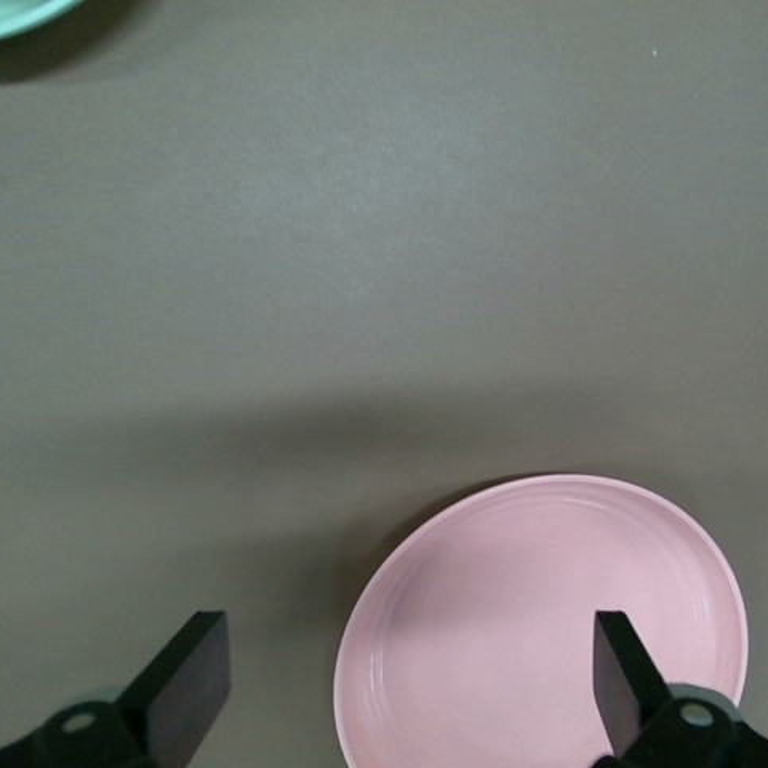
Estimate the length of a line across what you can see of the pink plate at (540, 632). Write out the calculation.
True size ≈ 18.7 cm
Edge pixels: (349, 620), (746, 620)
Apparent size = 746 - 349 = 397 px
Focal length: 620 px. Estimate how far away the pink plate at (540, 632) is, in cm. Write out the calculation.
Depth = focal length · true size / apparent size = 620 · 18.7 / 397 = 29.2 cm
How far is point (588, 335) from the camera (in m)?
0.289
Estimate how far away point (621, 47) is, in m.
0.271
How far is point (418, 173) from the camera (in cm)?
26.6
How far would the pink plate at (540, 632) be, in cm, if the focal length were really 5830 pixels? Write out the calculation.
Depth = focal length · true size / apparent size = 5830 · 18.7 / 397 = 274.6 cm
